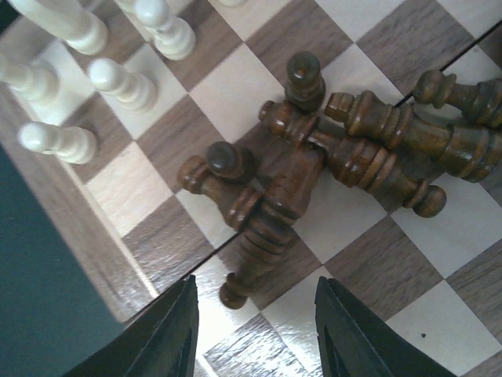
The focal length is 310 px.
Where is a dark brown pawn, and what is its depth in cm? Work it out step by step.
Location: (306, 86)
Edges: (287, 82), (324, 82)
Span in the image = 324 - 287 = 37 px
Real span: about 1.2 cm
Distance = focal length * real span / span in the image = 310 * 1.2 / 37 = 10.1 cm
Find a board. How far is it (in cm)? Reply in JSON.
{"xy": [138, 233], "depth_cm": 13.0}
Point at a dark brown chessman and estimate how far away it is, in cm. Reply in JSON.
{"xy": [478, 101], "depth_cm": 9.6}
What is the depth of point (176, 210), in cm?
12.7
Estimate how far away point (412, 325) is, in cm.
11.1
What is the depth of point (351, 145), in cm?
10.1
